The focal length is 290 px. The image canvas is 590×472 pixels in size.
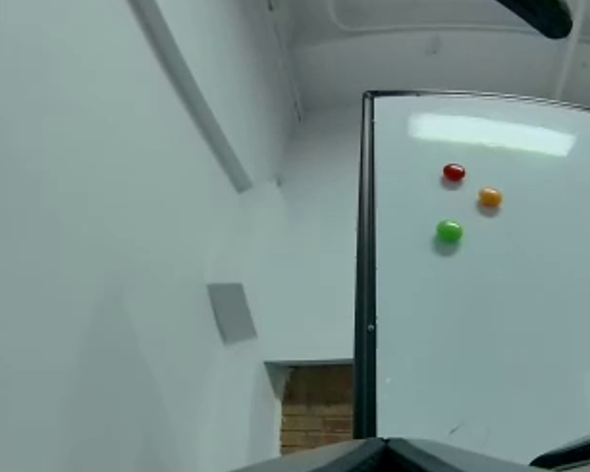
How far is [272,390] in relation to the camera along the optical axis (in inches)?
38.87

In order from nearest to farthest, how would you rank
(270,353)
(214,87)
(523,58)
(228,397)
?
(228,397) < (270,353) < (214,87) < (523,58)

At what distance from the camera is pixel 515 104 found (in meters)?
0.416

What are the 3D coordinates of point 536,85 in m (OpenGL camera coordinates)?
(1.436, 1.073, -1.409)

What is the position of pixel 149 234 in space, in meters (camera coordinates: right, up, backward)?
(-0.405, 0.015, -0.828)

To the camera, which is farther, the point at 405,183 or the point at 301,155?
the point at 301,155

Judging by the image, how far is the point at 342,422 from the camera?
899 mm

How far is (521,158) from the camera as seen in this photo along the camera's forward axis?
1.081 feet

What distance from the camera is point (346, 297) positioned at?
104.4 centimetres

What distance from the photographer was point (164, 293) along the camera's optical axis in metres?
0.836

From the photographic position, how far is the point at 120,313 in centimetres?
68.5

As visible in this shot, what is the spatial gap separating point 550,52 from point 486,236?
1970 millimetres

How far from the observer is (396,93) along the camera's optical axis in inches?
19.63

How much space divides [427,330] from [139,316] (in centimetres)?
73.7

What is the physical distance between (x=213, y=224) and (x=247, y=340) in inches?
17.08

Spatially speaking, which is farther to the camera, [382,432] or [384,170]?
[384,170]

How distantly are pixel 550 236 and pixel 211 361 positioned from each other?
99.6 cm

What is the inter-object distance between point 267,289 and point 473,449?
39.03 inches

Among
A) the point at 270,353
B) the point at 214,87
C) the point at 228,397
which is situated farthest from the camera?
the point at 214,87

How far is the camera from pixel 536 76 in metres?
1.369

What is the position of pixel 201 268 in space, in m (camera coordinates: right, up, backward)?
(-0.317, -0.103, -1.007)

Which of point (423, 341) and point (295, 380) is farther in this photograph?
point (295, 380)

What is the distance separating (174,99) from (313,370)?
3.525 ft
